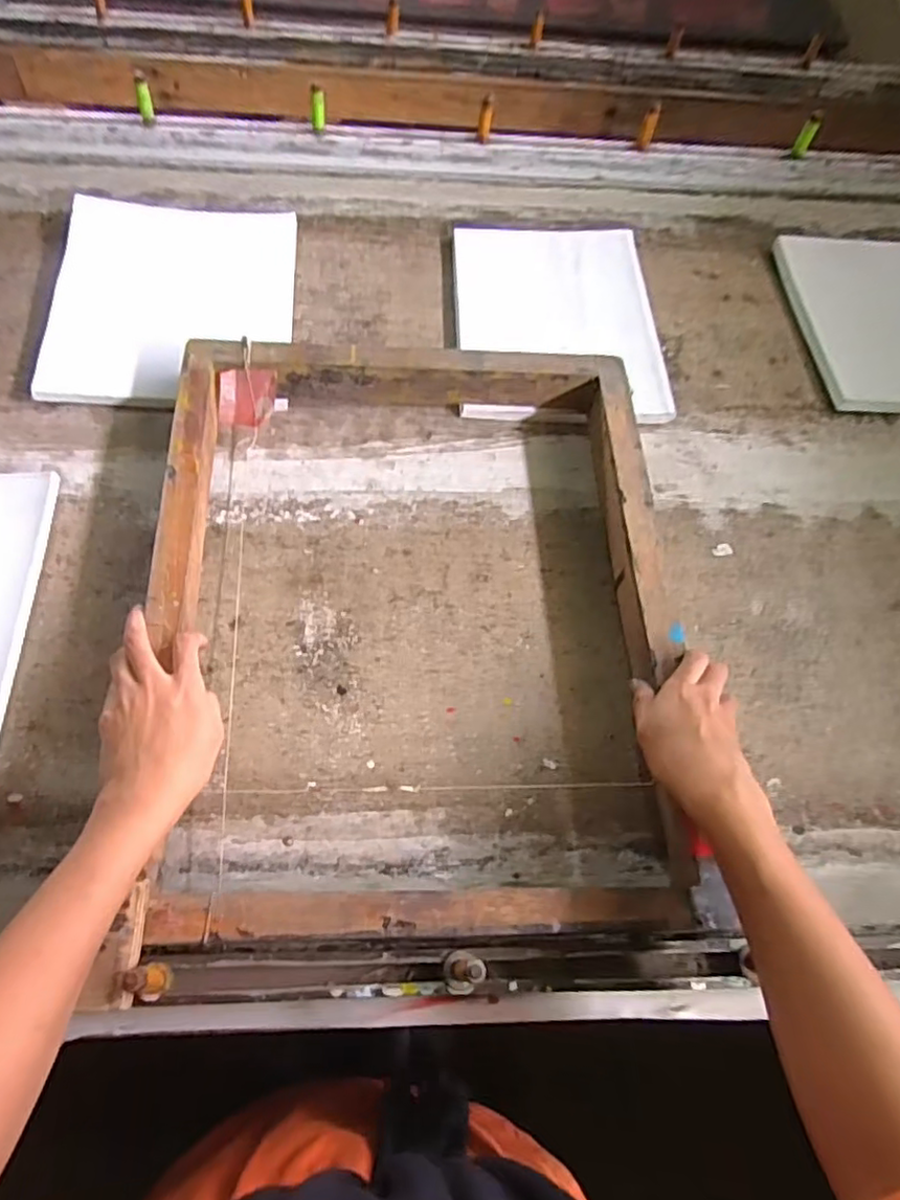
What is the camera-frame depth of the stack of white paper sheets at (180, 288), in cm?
65.5
